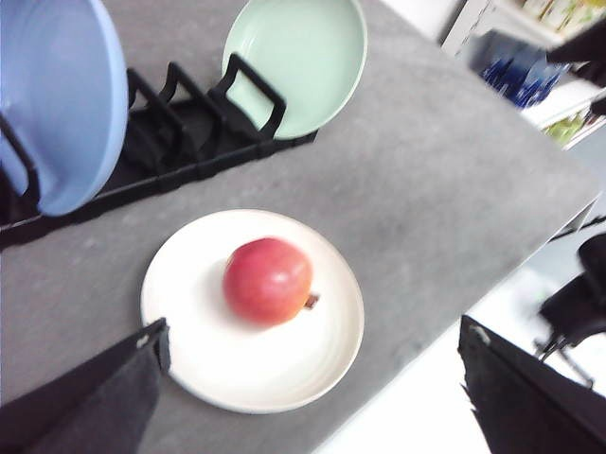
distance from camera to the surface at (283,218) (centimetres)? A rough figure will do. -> 47
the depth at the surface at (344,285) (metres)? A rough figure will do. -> 0.45
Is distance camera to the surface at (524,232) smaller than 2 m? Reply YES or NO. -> YES
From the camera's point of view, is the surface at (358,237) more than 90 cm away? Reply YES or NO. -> NO
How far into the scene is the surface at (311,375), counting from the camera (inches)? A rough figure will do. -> 15
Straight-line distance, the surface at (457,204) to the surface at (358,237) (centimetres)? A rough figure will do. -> 20
